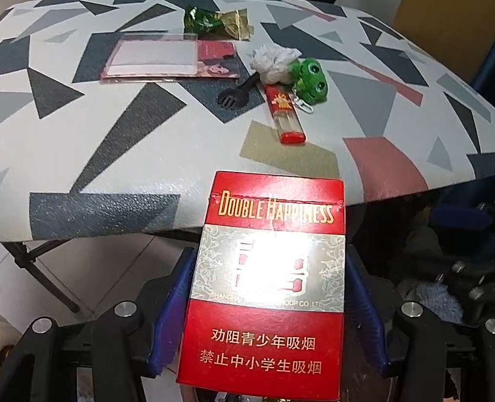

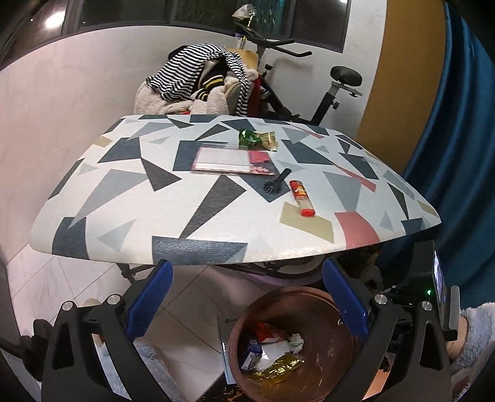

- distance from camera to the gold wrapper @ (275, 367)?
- 342mm.
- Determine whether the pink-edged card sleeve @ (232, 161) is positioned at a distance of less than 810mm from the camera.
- Yep.
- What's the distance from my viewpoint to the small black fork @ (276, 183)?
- 340mm.
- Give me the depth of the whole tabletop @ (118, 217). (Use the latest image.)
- 230mm.
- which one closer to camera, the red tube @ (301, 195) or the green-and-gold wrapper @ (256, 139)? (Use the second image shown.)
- The red tube.
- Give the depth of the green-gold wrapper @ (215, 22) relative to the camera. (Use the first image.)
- 364mm.
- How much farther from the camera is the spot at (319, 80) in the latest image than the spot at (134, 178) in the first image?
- 909mm.
